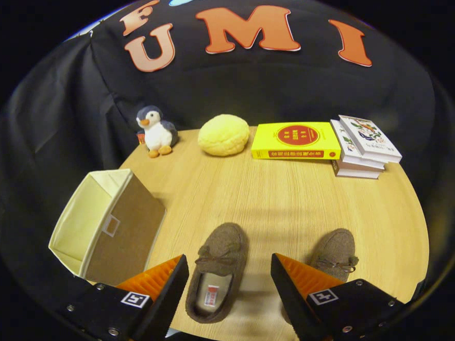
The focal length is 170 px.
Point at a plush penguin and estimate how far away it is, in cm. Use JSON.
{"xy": [161, 135], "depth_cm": 60.4}
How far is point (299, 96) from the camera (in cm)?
55.9
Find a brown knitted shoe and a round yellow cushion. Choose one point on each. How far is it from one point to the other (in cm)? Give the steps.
Brown knitted shoe: at (223, 250), depth: about 28.0 cm
Round yellow cushion: at (223, 135), depth: about 49.6 cm
Gap in the image plane: about 31.3 cm
Depth gap = 49.6 - 28.0 = 21.6 cm
Distance = sqrt(gap in the image plane^2 + depth gap^2) = sqrt(31.3^2 + 21.6^2) = 38.0 cm
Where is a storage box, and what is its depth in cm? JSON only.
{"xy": [113, 214], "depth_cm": 26.3}
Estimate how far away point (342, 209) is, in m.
0.353
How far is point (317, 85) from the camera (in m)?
0.486
